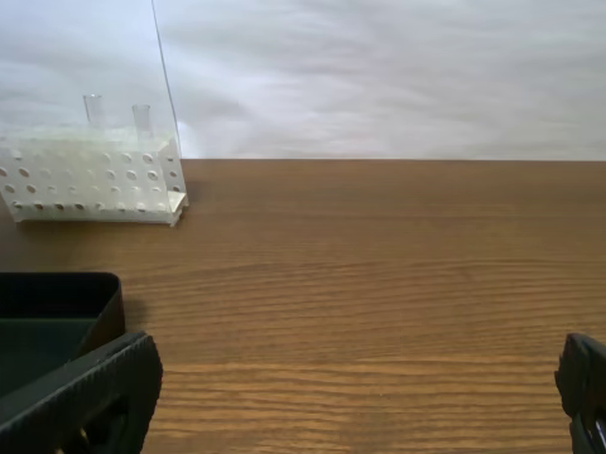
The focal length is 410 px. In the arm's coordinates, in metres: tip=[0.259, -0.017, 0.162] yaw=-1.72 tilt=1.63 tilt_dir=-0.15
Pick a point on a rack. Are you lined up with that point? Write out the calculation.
Rack: at (89, 184)
Where the gripper would land, going straight down: below the picture
Gap right in the picture ≈ -0.303 m
Gap up in the picture ≈ 0.306 m
Picture right, in the arm's axes = (cos(yaw), sin(yaw)) = (cos(-1.72), sin(-1.72)) = (-0.149, -0.989)
Picture up, in the arm's axes = (-sin(yaw), cos(yaw)) = (0.989, -0.149)
Move = gap right * picture right + gap up * picture up = -0.303 * (-0.149, -0.989) + 0.306 * (0.989, -0.149) = (0.348, 0.254) m
Target = tip + move = (0.259, -0.017) + (0.348, 0.254) = (0.607, 0.237) m
Length of the move = sqrt(0.348^2 + 0.254^2) = 0.431 m
Lined up (within 0.02 m)? 0.431 >= 0.02, so no
